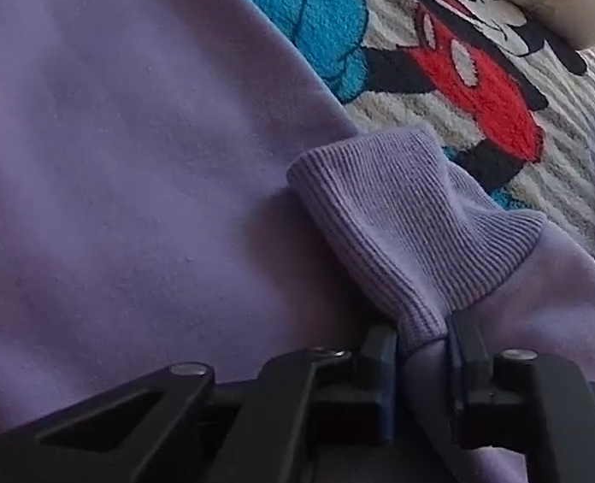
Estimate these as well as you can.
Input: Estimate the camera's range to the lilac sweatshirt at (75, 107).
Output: 135 mm
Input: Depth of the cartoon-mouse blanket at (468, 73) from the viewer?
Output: 275 mm
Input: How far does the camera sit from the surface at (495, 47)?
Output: 317 mm
